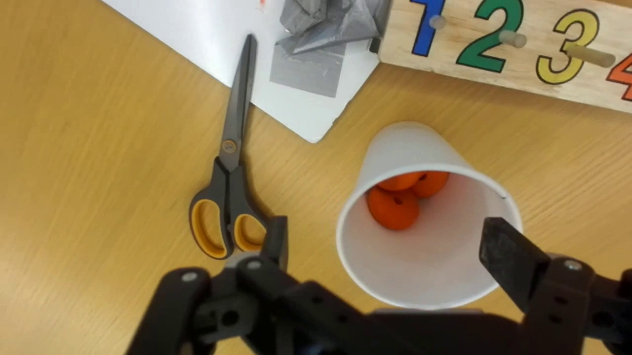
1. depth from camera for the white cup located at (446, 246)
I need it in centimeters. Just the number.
22.1
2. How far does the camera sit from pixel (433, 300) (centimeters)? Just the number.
19.6
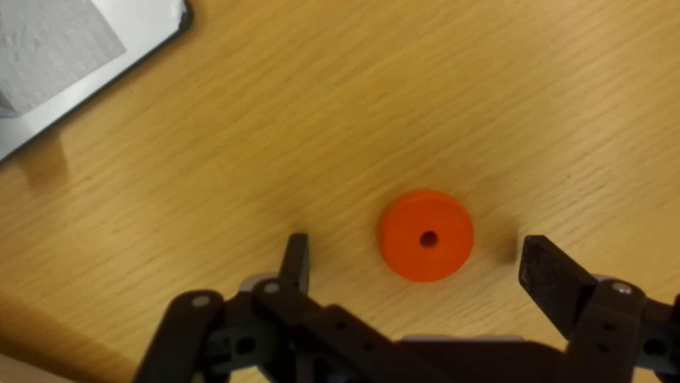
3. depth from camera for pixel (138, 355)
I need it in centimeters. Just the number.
16.7
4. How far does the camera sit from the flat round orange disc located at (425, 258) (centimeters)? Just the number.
14.6
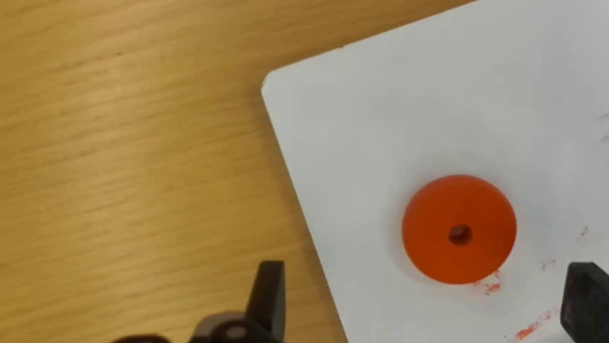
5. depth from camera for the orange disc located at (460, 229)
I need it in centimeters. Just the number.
18.2
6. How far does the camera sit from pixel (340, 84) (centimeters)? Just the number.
17.6
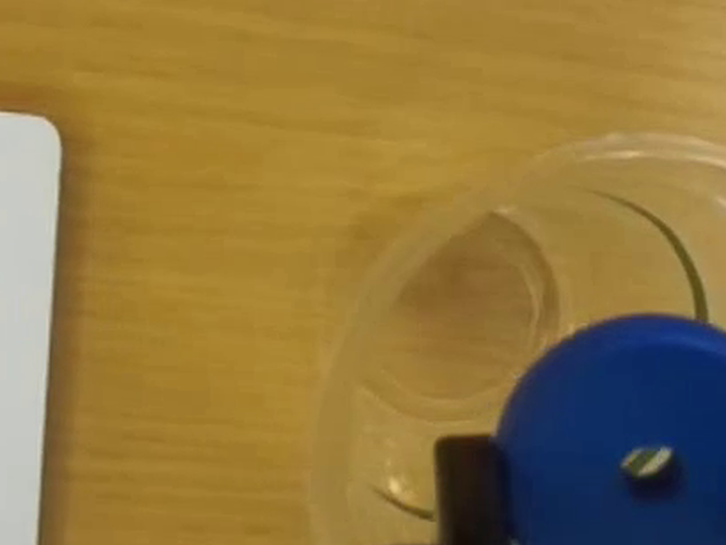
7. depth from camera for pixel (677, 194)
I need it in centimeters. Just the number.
29.1
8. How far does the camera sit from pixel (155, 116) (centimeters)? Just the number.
27.3
